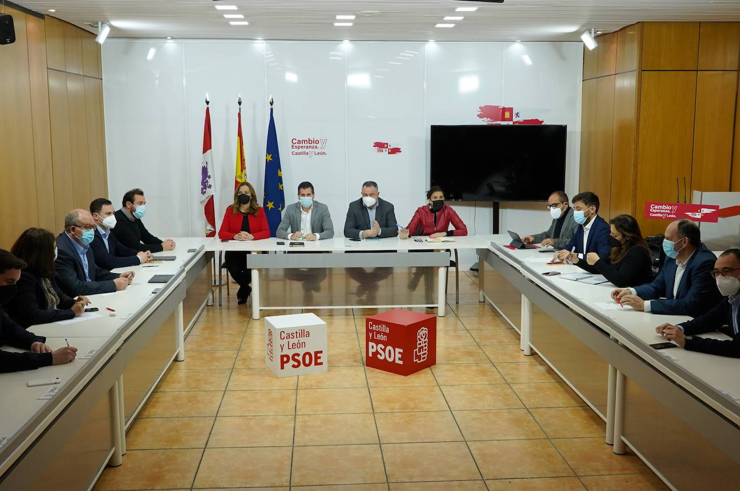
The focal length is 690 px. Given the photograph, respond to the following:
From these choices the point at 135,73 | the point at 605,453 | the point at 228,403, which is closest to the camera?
the point at 605,453

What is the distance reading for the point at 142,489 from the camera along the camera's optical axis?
3367mm

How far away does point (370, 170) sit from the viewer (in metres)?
8.74

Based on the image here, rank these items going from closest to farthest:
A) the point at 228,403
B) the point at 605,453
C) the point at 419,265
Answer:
the point at 605,453
the point at 228,403
the point at 419,265

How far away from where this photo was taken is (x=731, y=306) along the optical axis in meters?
3.34

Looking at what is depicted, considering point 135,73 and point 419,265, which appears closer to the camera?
point 419,265

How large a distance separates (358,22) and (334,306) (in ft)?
9.88

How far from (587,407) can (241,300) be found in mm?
4024

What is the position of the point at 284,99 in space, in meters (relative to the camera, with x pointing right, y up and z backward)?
(-1.06, 1.83, -8.54)

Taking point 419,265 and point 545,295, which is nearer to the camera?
point 545,295

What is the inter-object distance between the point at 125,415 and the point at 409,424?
5.43 feet

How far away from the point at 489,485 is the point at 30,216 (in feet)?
16.5

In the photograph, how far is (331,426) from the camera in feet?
13.6

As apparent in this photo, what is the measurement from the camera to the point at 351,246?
6.74 m

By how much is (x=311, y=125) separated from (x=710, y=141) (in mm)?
4576

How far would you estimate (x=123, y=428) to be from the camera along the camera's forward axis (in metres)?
3.70

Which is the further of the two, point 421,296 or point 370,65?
point 370,65

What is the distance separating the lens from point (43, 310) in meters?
3.70

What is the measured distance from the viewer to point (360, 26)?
7.50 meters

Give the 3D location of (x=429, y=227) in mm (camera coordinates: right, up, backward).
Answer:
(640, 191, -7371)

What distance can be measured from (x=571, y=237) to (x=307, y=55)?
4078 mm

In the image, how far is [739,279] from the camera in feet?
10.5

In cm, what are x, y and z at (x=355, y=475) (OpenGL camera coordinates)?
(-8, -118, -351)
